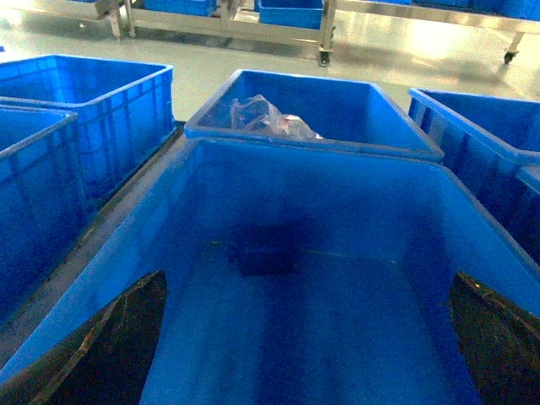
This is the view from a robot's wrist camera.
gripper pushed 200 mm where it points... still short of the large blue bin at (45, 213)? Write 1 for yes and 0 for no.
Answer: 1
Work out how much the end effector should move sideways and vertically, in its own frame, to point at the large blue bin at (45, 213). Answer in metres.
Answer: left 0.290 m; down 0.141 m
